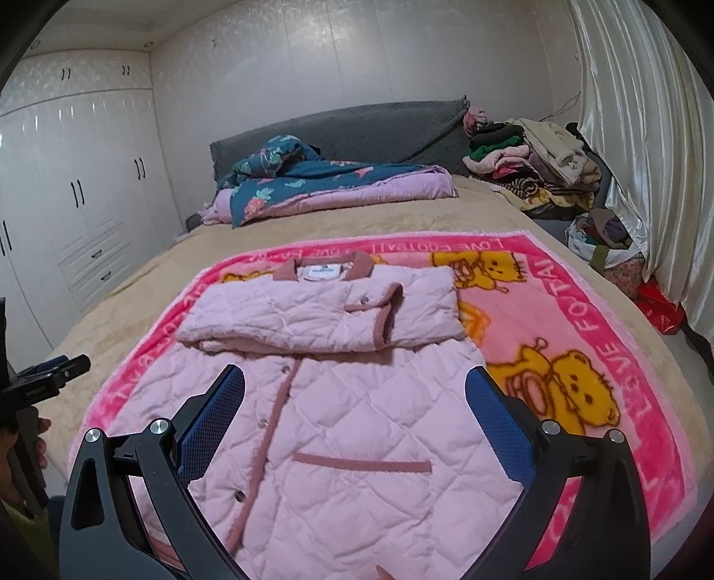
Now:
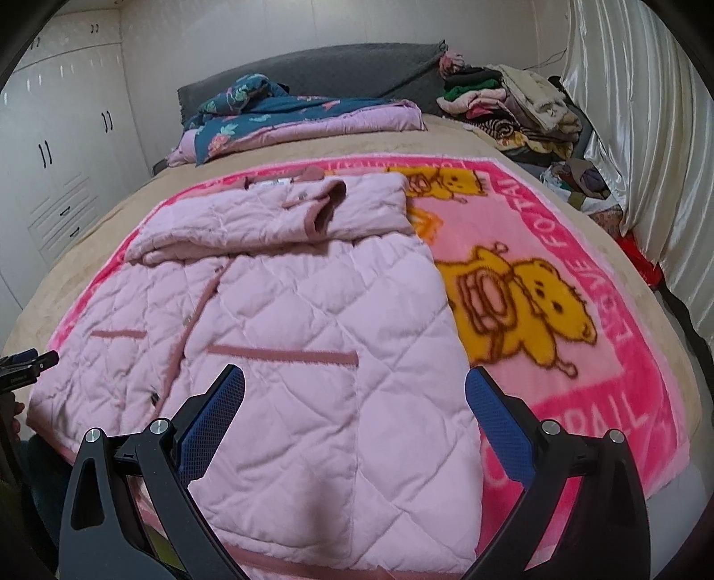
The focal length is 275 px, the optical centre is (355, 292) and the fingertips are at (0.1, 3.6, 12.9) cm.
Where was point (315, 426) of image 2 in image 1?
[400, 521]
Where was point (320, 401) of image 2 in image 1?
[403, 502]
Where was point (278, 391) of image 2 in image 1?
[367, 495]
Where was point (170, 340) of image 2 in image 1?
[251, 444]
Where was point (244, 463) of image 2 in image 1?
[342, 552]
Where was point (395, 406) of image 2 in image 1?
[461, 501]
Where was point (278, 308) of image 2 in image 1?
[356, 420]
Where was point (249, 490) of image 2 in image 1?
[345, 571]
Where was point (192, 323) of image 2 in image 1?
[271, 428]
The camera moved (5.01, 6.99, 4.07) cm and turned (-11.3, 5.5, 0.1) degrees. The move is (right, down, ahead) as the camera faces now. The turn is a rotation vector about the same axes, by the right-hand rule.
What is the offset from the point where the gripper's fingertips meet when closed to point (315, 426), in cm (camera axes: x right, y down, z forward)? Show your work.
In image 1: (400, 521)
Lens distortion: too large to triangulate
Depth by eye ~ 17.6 cm
Right of the camera ~ -2.8 cm
Down from the camera ~ 9.5 cm
Offset = (right, down, depth) - fingertips = (-2.8, 9.5, 17.6) - (0.1, 3.6, 12.9) = (-2.9, 5.9, 4.7) cm
Between the fingers? no
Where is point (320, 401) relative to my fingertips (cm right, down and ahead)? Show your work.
In image 1: (403, 502)
Lens distortion: too large to triangulate
Depth by eye ~ 19.1 cm
Right of the camera ~ -2.6 cm
Down from the camera ~ 8.0 cm
Offset = (right, down, depth) - fingertips = (-2.6, 8.0, 19.1) - (0.1, 3.6, 12.9) = (-2.7, 4.4, 6.2) cm
Between the fingers? no
